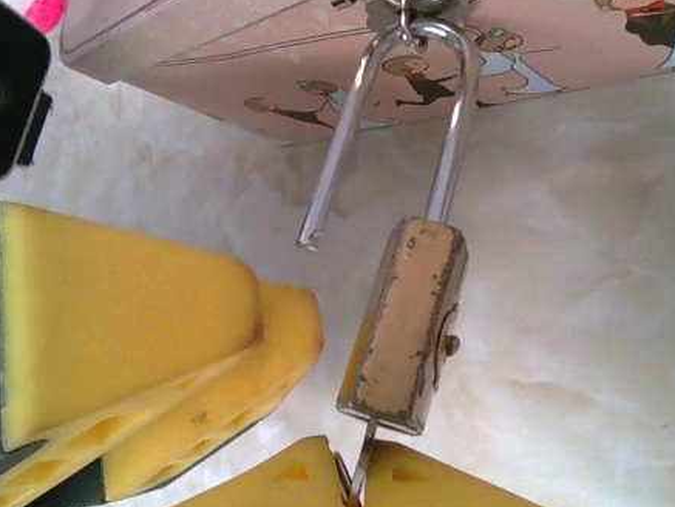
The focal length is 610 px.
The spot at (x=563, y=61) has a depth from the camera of 138 mm.
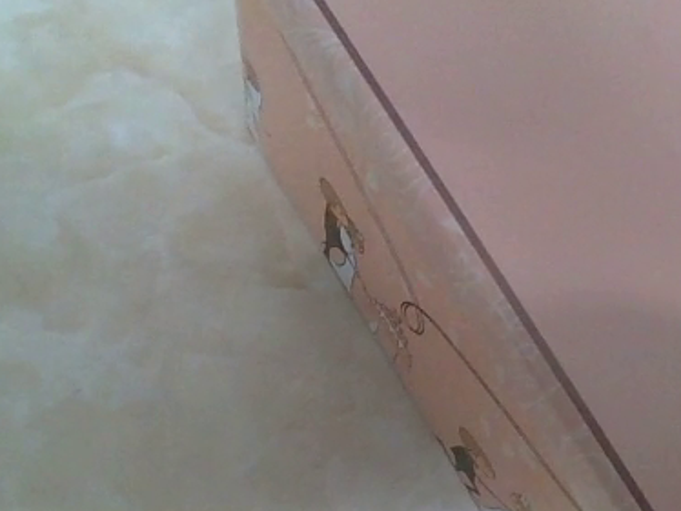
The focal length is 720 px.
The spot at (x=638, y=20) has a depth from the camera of 113 mm.
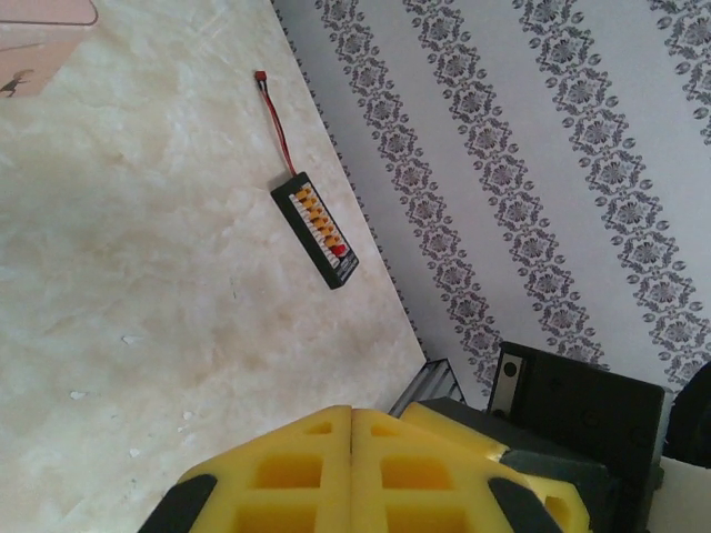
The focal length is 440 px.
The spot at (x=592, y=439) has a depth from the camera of 144 mm.
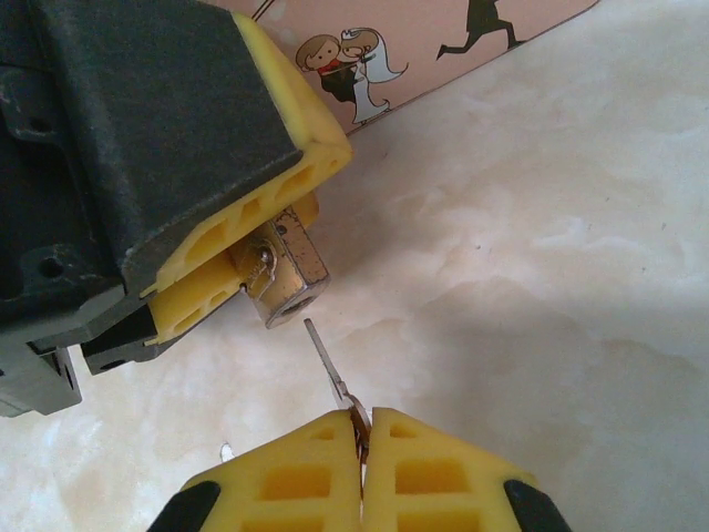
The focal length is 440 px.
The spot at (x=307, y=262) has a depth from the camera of 101 mm.
